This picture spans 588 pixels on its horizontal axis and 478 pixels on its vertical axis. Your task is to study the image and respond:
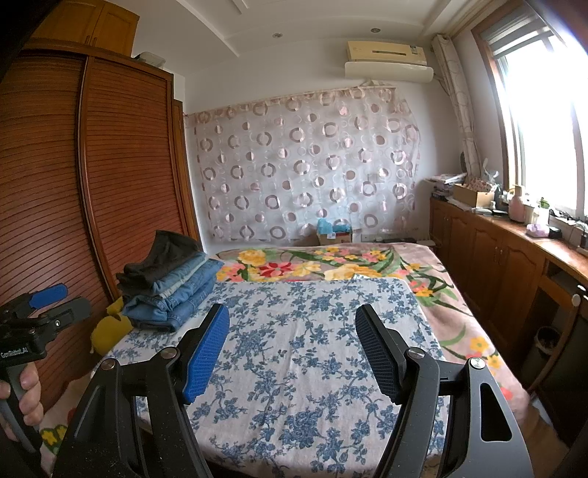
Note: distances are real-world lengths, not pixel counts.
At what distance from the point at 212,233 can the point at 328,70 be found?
6.436 ft

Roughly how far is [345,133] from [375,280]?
5.395ft

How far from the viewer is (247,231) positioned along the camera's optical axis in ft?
7.11

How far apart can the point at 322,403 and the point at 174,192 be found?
50.66 inches

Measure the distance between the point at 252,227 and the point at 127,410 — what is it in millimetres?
2141

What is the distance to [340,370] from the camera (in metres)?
0.31

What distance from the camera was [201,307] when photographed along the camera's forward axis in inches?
19.79

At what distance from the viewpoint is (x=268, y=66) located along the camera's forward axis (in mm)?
1604

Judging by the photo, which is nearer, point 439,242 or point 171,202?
point 171,202

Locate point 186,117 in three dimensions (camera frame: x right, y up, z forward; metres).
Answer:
(-1.087, 1.417, 1.856)

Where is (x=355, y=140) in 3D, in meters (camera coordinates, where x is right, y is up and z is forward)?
(0.544, 0.985, 1.742)

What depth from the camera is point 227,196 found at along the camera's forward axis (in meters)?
2.08

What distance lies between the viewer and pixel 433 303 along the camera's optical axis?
0.78m

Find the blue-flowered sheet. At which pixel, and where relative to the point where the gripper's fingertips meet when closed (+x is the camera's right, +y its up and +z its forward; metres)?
[301, 349], offset (0.015, -0.121, 0.229)

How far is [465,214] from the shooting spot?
4.218ft

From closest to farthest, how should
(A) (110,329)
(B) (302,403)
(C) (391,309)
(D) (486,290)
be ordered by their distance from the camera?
(B) (302,403) → (C) (391,309) → (A) (110,329) → (D) (486,290)

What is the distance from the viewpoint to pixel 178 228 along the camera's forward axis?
1.21 metres

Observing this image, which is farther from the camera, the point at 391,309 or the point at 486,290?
the point at 486,290
